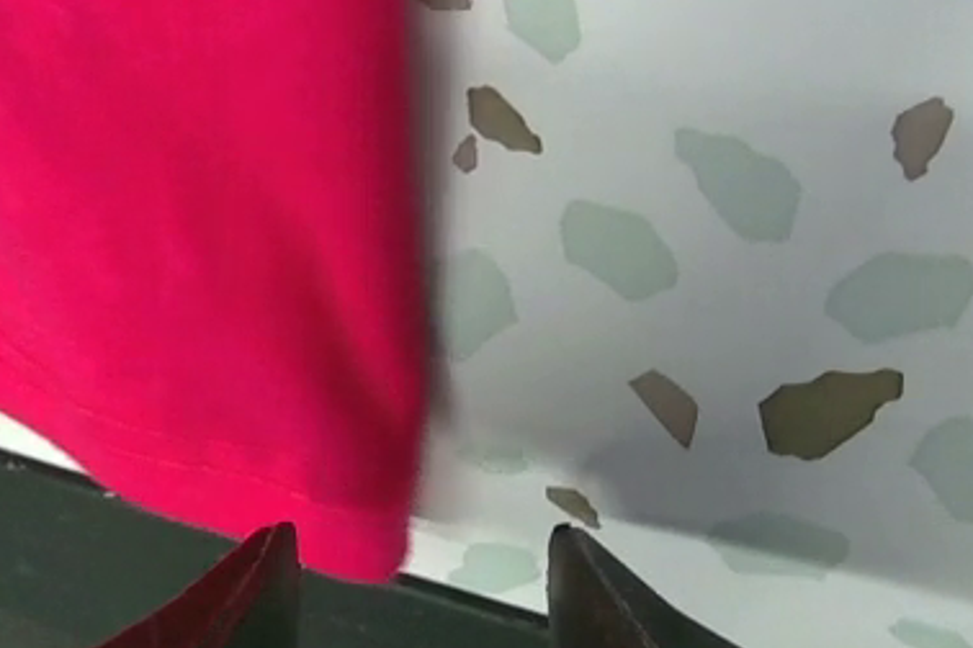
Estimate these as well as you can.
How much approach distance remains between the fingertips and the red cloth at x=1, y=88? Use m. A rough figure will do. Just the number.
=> 0.04
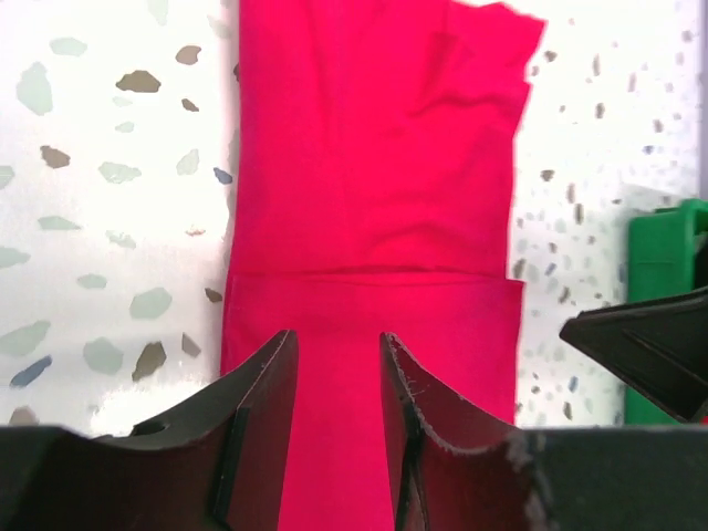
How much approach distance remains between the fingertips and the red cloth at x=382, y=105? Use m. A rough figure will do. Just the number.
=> 0.18
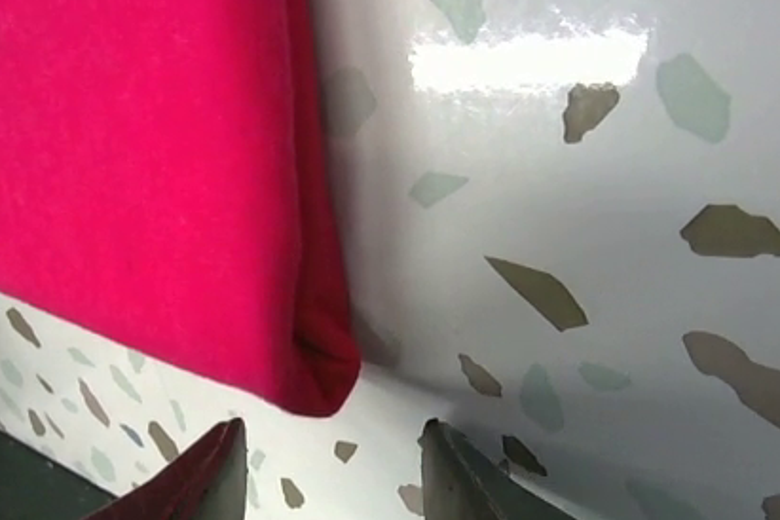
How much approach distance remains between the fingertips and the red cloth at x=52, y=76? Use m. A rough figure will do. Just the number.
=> 0.05
